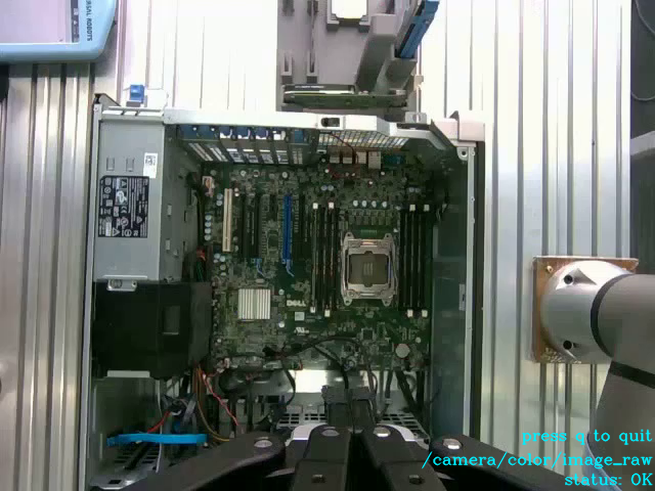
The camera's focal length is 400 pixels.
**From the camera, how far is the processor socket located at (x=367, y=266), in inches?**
8.7 inches

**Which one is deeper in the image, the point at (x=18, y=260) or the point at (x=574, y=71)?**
the point at (x=574, y=71)

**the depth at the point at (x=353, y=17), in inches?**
8.8 inches

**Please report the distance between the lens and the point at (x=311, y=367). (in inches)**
8.6 inches

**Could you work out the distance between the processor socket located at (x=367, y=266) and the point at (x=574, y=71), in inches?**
6.6 inches

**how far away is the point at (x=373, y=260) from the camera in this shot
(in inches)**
8.7 inches

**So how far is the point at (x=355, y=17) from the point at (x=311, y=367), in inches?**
7.7 inches

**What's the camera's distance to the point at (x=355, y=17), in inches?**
8.8 inches

